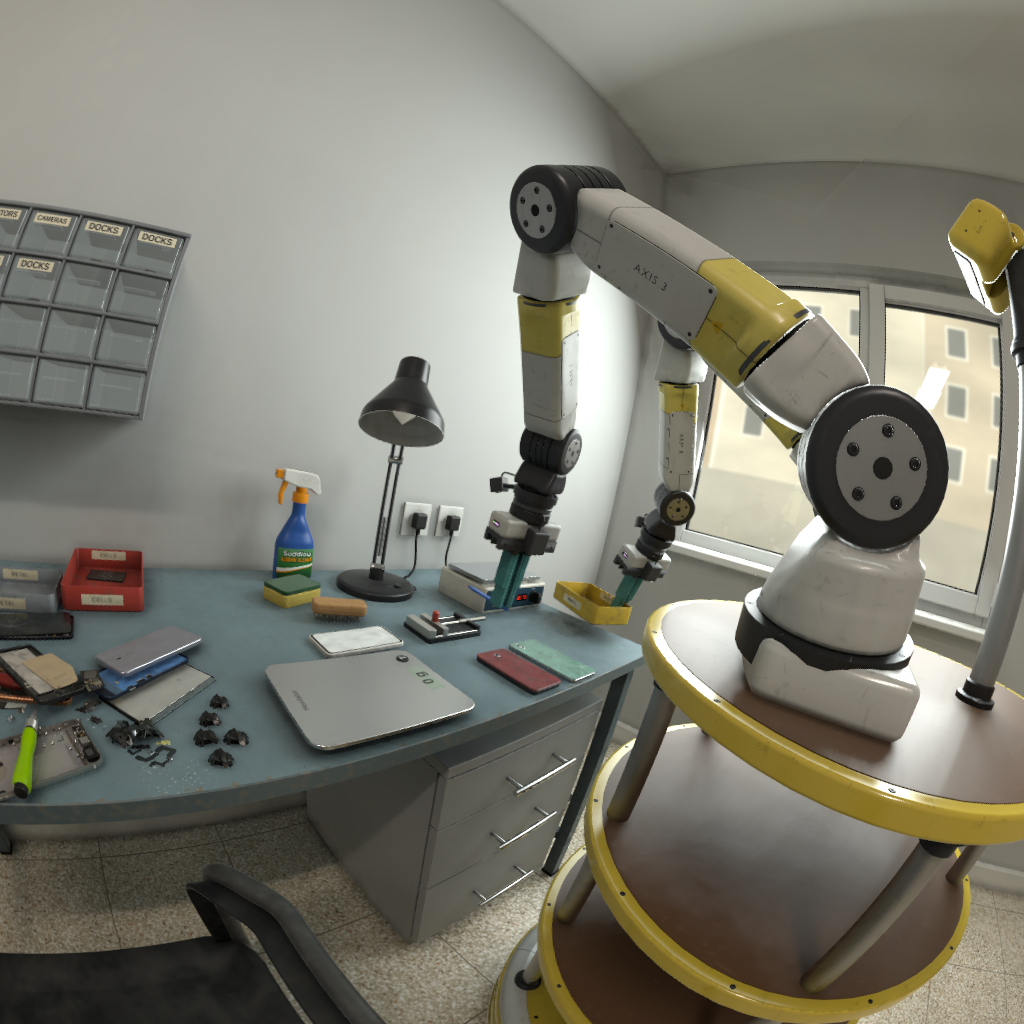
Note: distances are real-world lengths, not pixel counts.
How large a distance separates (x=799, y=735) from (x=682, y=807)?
299mm

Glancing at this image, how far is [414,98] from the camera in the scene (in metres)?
0.773

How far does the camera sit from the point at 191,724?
33.5 centimetres

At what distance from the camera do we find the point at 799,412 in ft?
0.910

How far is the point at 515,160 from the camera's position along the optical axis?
3.440ft

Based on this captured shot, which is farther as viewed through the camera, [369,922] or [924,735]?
[369,922]

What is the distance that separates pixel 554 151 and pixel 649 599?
5.469 ft

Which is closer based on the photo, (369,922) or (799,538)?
(799,538)

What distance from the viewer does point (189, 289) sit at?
606 mm

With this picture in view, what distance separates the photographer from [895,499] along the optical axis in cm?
23.2

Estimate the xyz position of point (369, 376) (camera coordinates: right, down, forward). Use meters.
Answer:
(-0.319, -0.303, 0.937)

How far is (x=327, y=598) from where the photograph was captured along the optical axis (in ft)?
2.296

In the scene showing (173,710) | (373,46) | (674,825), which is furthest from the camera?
(373,46)

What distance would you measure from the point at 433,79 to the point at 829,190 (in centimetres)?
152.5

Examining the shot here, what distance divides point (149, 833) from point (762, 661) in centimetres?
134.0

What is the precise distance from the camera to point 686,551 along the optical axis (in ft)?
4.979

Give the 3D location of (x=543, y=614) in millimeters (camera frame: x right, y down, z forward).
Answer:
(71, 230, 985)

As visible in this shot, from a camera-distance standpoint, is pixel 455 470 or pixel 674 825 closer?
pixel 674 825

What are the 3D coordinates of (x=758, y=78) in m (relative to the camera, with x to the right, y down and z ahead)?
(0.866, -1.523, 0.861)

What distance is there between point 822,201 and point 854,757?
1971mm

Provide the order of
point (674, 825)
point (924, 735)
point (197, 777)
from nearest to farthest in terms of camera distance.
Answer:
point (924, 735), point (197, 777), point (674, 825)

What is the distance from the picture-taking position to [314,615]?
685 millimetres

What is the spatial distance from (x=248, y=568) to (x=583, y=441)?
45.51 inches
